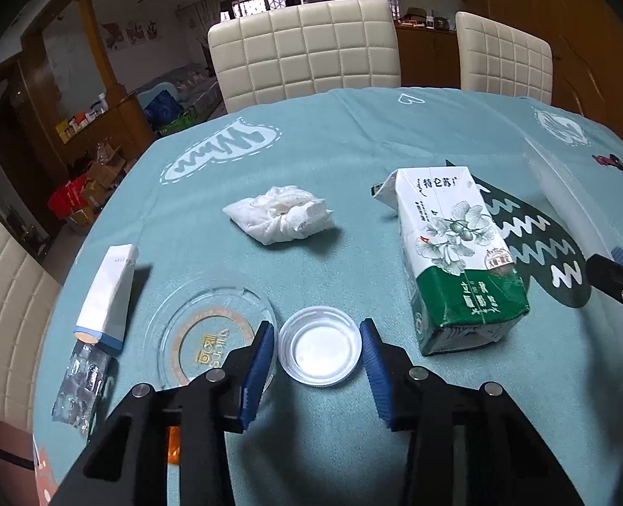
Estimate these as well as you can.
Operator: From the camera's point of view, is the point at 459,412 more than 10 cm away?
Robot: No.
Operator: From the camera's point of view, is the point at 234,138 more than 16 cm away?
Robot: Yes.
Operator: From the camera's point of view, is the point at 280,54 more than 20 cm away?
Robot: Yes.
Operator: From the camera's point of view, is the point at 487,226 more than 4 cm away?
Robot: Yes.
